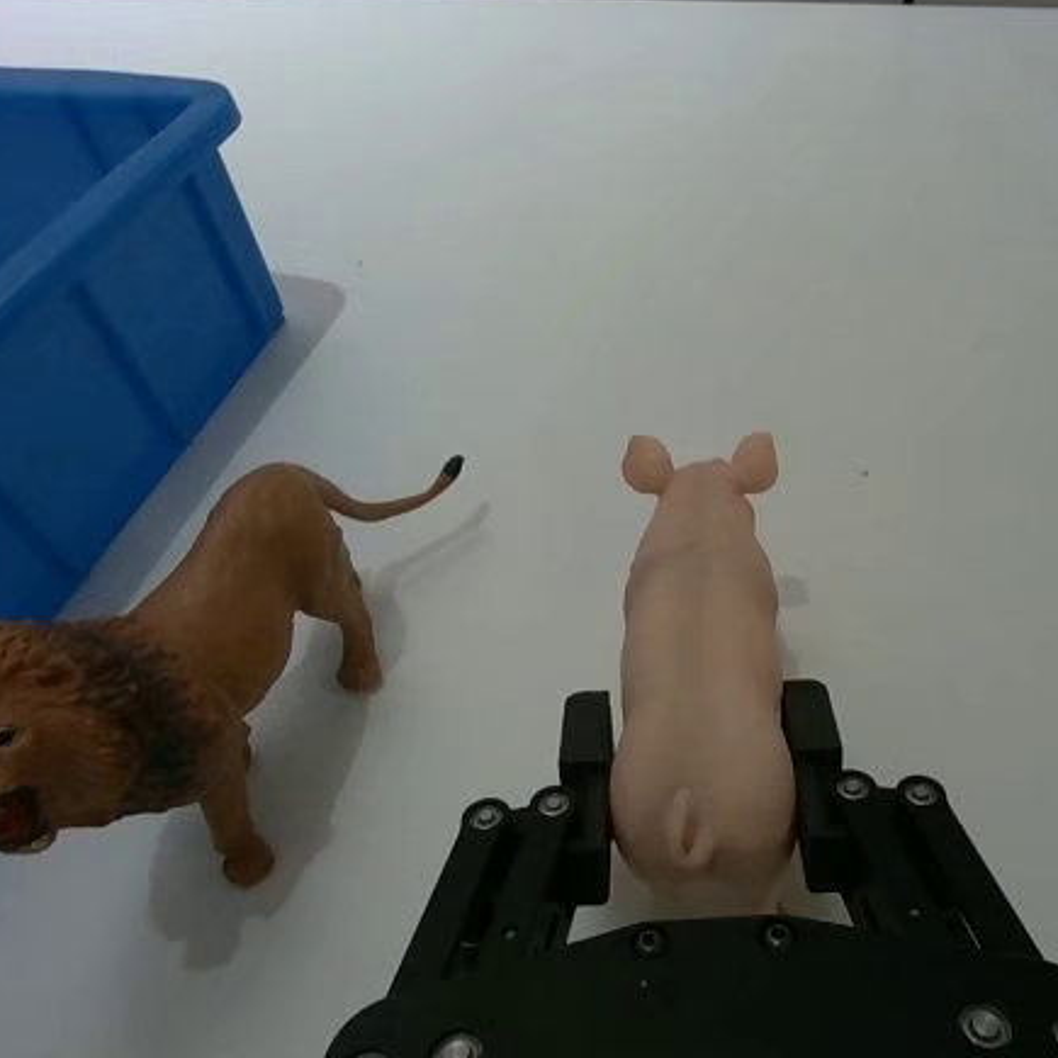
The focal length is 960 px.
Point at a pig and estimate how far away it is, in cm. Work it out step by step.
Pixel: (699, 621)
Opposite edges: (702, 460), (702, 891)
Span in the image = 891 - 460 = 431 px
Physical span: about 7.8 cm
Distance = focal length * physical span / span in the image = 960 * 7.8 / 431 = 17.4 cm
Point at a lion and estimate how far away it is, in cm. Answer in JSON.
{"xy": [190, 672], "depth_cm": 15.7}
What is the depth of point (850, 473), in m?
0.24
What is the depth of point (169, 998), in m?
0.17
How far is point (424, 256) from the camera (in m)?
0.32
